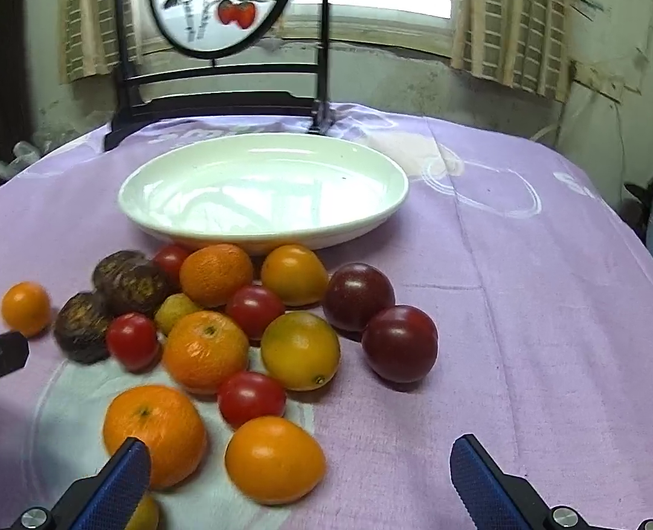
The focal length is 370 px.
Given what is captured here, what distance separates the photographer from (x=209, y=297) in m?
0.203

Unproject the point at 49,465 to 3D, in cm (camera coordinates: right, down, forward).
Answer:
(-13.7, 9.1, 12.5)

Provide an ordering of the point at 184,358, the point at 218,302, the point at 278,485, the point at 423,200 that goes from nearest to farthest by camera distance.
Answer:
the point at 278,485 < the point at 184,358 < the point at 218,302 < the point at 423,200

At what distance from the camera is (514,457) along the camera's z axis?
148mm

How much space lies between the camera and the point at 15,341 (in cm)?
12.2

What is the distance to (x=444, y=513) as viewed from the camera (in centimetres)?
12.7

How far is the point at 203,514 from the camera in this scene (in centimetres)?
12.1

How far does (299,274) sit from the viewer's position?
21.7 centimetres

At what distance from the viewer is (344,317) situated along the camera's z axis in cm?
20.1

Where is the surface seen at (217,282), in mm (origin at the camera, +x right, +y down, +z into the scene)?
(-61, 9, 203)

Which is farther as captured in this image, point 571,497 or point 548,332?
point 548,332

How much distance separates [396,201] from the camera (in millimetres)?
275

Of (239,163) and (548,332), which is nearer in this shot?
(548,332)

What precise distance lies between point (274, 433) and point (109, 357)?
0.406 ft

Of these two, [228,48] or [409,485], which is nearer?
[409,485]

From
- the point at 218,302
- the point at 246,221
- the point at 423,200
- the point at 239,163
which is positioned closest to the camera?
the point at 218,302

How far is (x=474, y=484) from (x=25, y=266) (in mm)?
361

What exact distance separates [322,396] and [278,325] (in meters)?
0.042

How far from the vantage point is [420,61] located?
38.92 inches

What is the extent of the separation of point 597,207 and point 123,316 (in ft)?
1.778

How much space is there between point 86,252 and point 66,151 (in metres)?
0.374

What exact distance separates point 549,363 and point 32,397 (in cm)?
31.5

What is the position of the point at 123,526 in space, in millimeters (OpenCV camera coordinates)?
(-54, 67, 70)
